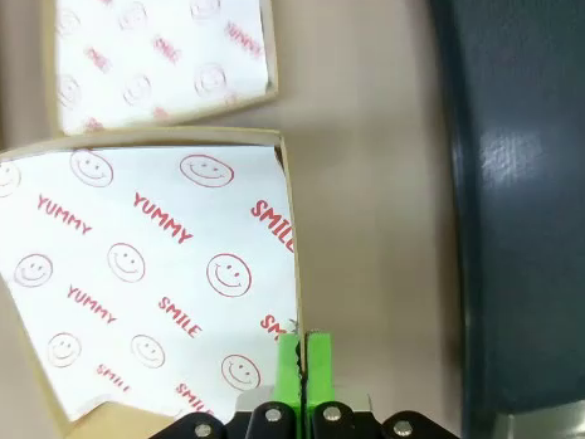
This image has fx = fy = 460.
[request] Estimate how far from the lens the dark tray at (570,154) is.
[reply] around 217 mm
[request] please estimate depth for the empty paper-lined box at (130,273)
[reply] around 152 mm
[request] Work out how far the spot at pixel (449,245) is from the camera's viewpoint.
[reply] around 243 mm
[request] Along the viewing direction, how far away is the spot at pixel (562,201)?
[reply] around 222 mm
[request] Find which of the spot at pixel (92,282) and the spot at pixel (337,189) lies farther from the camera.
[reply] the spot at pixel (337,189)
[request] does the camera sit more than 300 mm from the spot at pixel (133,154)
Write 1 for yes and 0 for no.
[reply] 0
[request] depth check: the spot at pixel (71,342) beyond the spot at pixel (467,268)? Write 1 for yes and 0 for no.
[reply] 0
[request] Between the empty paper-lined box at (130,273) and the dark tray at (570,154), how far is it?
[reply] around 226 mm
